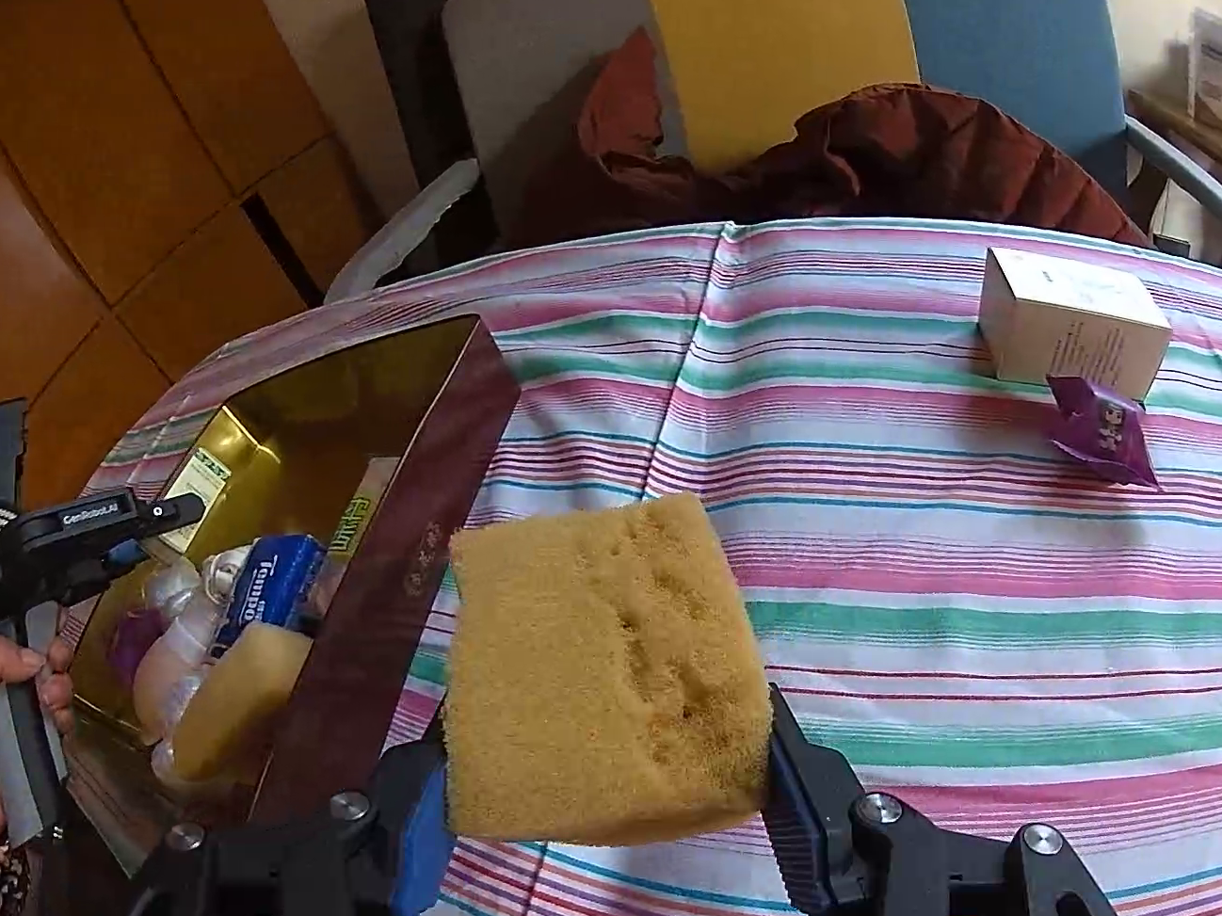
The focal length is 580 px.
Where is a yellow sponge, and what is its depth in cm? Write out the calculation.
Location: (607, 666)
Edges: (447, 683), (762, 661)
Span in pixels = sqrt((762 - 447)^2 + (683 - 661)^2) = 316 px
Real span: about 6.0 cm
Depth = focal length * real span / span in pixels = 580 * 6.0 / 316 = 11.0 cm
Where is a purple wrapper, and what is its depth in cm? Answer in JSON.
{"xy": [1101, 430], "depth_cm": 16.7}
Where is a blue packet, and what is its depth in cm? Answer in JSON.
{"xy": [278, 590], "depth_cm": 23.9}
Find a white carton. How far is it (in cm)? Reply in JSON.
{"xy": [1073, 327], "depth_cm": 18.7}
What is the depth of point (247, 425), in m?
0.398
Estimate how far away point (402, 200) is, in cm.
119.0
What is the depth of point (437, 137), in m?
0.877
